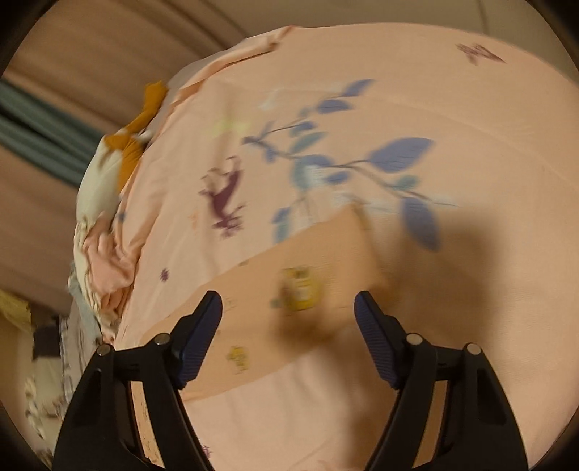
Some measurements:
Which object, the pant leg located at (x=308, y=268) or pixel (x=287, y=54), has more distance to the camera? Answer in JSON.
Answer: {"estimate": "pixel (x=287, y=54)"}
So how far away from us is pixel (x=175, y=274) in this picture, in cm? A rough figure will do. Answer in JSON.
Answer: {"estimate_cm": 30}
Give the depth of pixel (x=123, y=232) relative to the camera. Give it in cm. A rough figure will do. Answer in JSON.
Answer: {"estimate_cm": 44}
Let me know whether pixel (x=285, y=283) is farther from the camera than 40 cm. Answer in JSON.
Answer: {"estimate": false}
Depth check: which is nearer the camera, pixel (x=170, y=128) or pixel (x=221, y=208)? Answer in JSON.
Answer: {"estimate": "pixel (x=221, y=208)"}
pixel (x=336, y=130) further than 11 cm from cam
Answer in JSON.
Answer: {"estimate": true}
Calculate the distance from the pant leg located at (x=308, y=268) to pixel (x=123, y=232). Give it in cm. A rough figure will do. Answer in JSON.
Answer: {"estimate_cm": 50}
